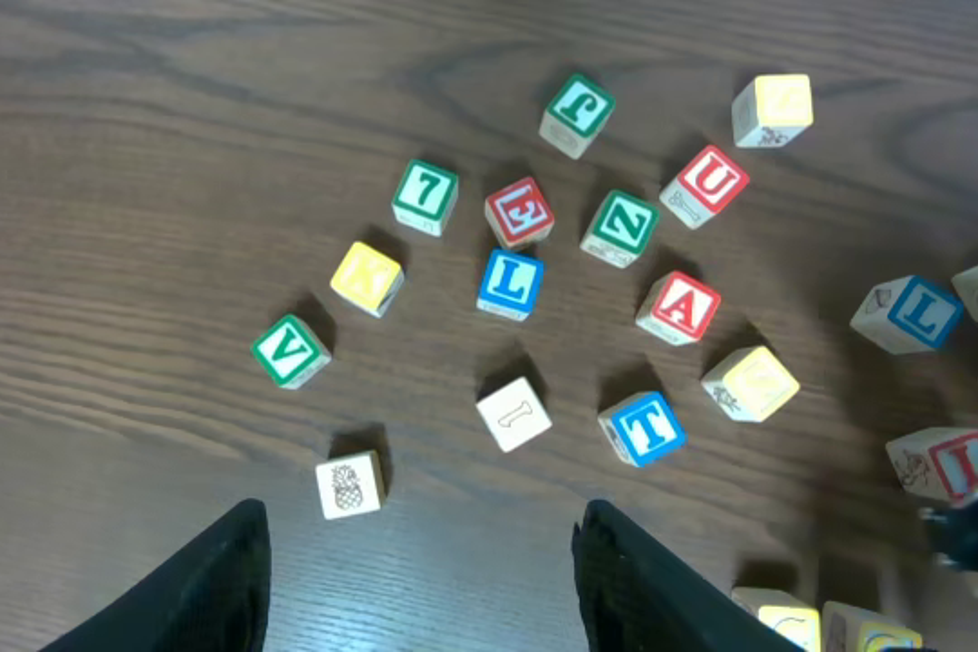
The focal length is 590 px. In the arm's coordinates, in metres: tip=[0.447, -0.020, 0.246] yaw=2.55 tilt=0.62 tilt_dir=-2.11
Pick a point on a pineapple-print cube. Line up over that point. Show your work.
Pineapple-print cube: pixel (352, 486)
Where the gripper would land: (430, 455)
Gap right in the image ≈ -0.041 m
Gap up in the image ≈ -0.016 m
Image right, in the arm's axes = (cos(yaw), sin(yaw)) = (cos(2.55), sin(2.55)) = (-0.830, 0.558)
Image up, in the arm's axes = (-sin(yaw), cos(yaw)) = (-0.558, -0.830)
Move = gap right * image right + gap up * image up = -0.041 * (-0.830, 0.558) + (-0.016) * (-0.558, -0.830) = (0.043, -0.010) m
Goal = tip + move = (0.447, -0.020) + (0.043, -0.010) = (0.490, -0.030) m
Distance to move = sqrt(0.043^2 + (-0.010)^2) = 0.044 m
Lined up to begin with (within 0.02 m)? 0.044 >= 0.02, so no
